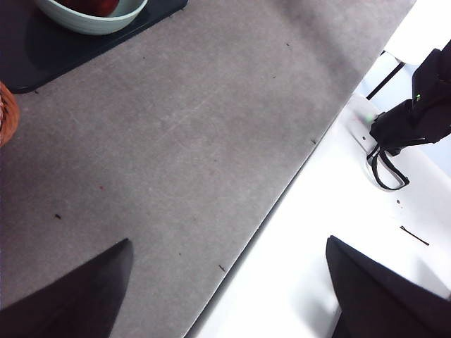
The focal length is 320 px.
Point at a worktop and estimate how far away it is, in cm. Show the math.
Pixel: (184, 141)
Edges: (83, 64), (276, 198)
Size in pixels = √((276 - 83)² + (198 - 64)²) = 235 px
Real size ≈ 25.7 cm
Distance from the camera = focal length · real size / size in pixels = 320 · 25.7 / 235 = 35.0 cm
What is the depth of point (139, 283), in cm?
28.6
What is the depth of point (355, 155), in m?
0.468
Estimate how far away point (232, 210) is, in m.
0.350
